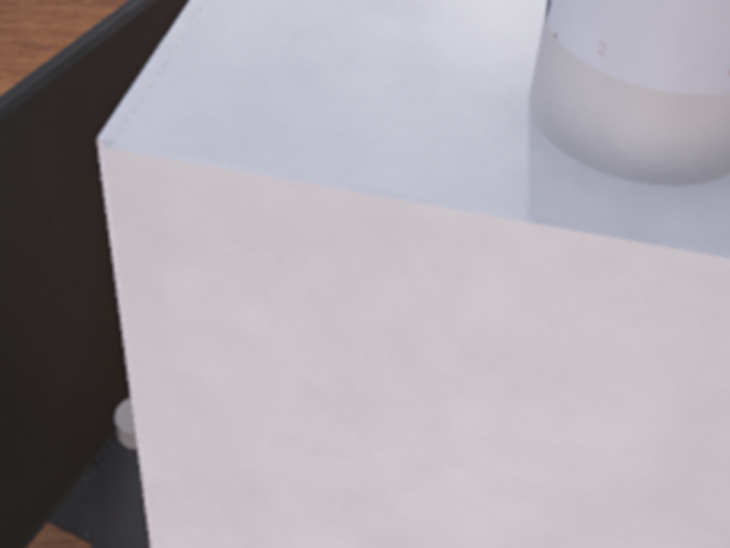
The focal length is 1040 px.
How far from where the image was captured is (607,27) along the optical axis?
13.42 inches

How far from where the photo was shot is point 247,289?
0.406m

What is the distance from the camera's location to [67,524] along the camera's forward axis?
37.29 inches

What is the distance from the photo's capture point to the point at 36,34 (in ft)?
5.004

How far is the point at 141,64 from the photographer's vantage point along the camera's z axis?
2.338 feet

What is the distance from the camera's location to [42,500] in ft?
2.655

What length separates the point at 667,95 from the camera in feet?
1.137
